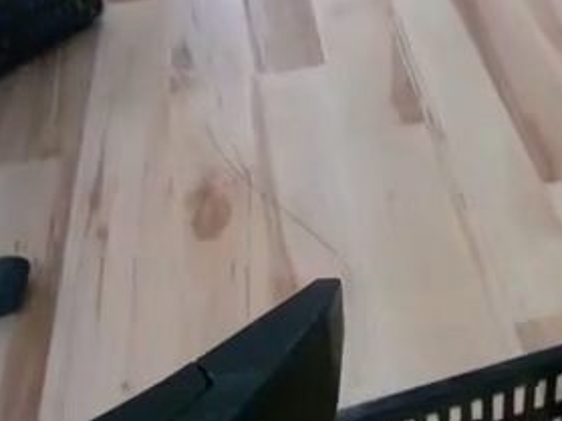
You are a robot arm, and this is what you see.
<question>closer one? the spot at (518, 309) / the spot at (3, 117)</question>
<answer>The spot at (518, 309) is nearer.</answer>
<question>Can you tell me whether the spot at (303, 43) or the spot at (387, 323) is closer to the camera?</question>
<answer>the spot at (387, 323)</answer>
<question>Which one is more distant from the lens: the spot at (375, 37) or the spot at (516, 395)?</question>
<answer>the spot at (375, 37)</answer>
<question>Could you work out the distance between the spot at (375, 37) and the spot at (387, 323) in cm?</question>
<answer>The distance is about 20.2 cm.</answer>
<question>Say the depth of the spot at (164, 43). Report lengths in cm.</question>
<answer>I'd estimate 41.9 cm.</answer>
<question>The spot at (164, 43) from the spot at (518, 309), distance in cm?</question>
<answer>That's roughly 27.4 cm.</answer>
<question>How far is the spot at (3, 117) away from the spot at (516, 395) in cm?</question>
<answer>31.7 cm or so.</answer>
